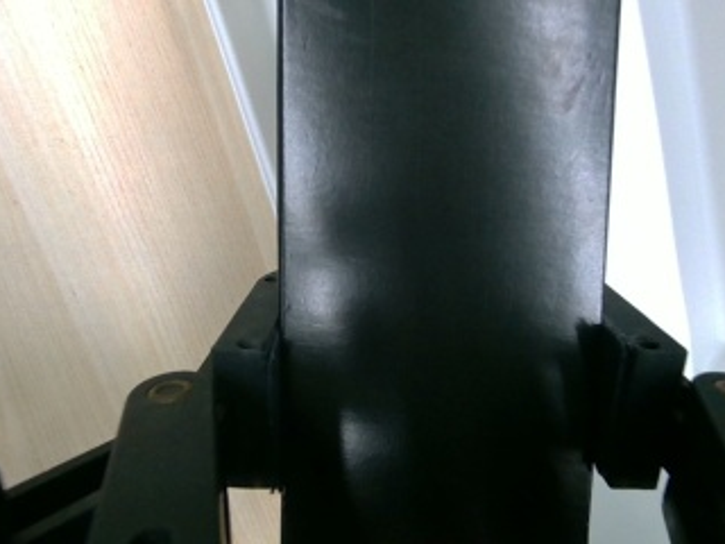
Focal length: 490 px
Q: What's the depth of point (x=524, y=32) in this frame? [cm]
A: 7.2
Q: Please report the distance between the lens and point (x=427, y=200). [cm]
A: 7.5
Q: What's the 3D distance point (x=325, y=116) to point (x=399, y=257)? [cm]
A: 2.4
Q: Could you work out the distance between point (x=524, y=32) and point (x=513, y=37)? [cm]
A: 0.2
